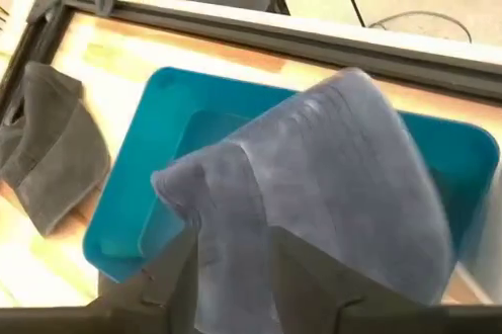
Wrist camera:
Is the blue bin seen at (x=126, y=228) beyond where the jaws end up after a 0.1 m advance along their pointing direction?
yes

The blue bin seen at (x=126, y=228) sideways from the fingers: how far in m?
left: 0.09

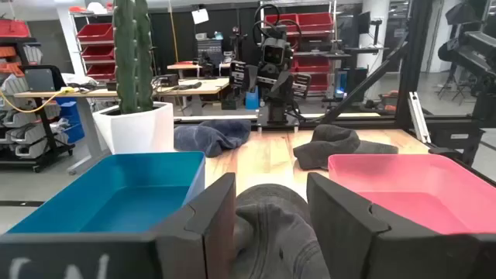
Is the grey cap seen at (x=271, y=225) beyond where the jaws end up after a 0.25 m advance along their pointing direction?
no

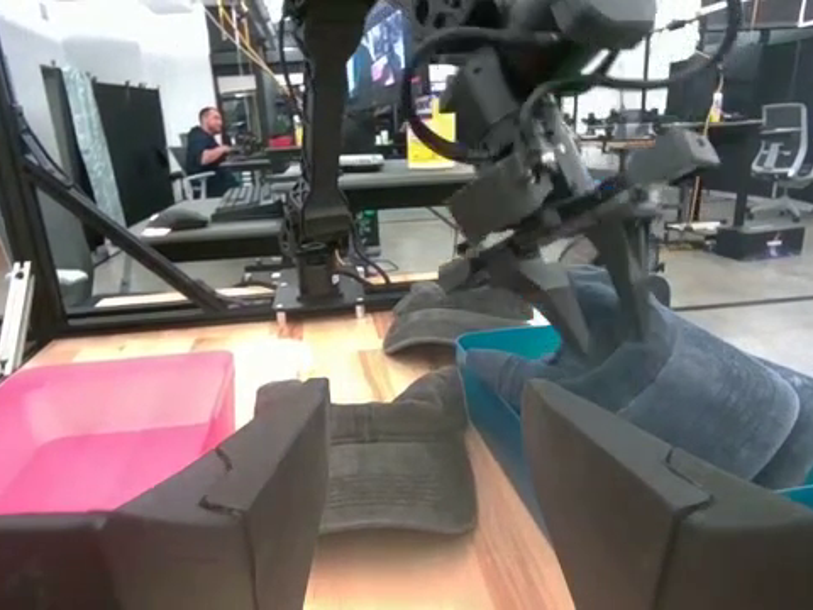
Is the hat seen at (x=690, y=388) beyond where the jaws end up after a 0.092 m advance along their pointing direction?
yes

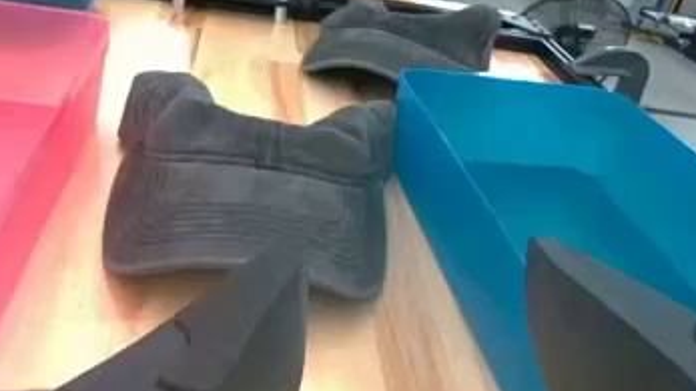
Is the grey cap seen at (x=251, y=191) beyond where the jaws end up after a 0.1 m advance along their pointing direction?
yes

